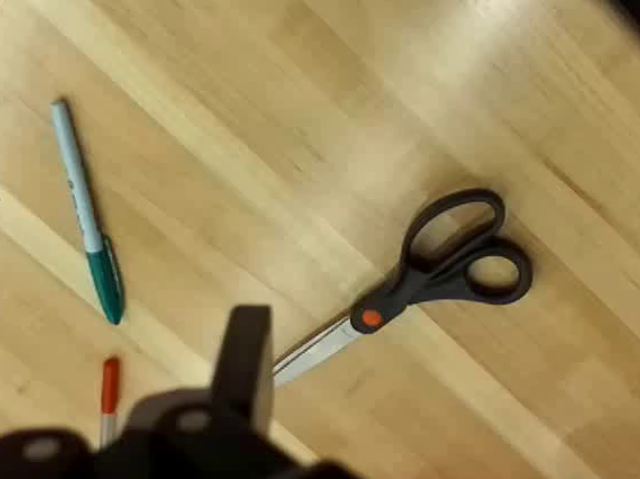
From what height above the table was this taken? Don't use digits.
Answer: thirty-nine centimetres
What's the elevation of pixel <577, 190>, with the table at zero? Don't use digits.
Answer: zero centimetres
